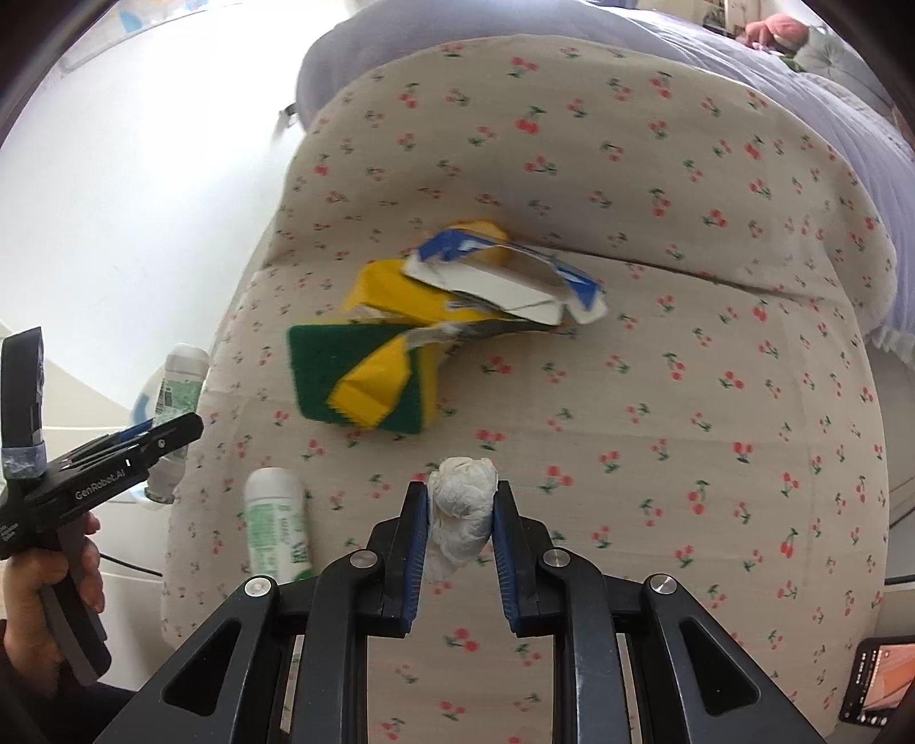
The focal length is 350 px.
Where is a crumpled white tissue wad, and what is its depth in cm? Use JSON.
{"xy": [462, 504], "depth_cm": 12.2}
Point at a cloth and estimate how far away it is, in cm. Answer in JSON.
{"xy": [657, 372], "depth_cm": 18.6}
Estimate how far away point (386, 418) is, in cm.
18.2
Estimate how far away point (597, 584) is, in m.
0.064
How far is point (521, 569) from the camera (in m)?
0.073
